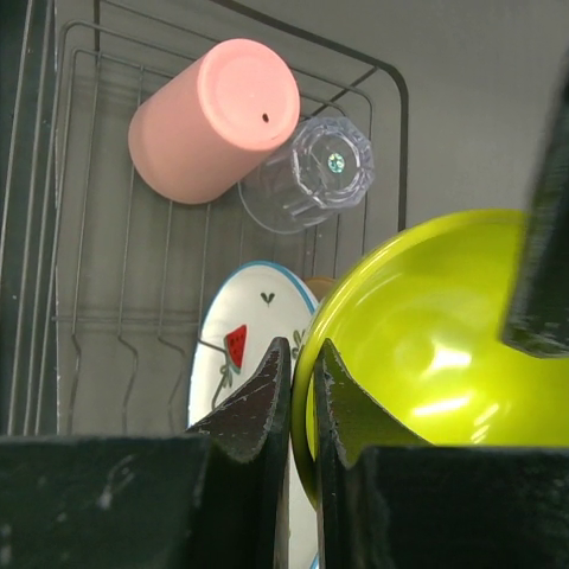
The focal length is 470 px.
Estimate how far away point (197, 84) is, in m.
0.239
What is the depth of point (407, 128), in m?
0.502
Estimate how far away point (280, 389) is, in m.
0.101
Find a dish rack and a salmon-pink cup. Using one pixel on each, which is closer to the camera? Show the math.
Dish rack: at (110, 269), depth ≈ 35.6 cm
Salmon-pink cup: at (216, 121), depth ≈ 24.4 cm
Depths: 24.4 < 35.6
Closer: salmon-pink cup
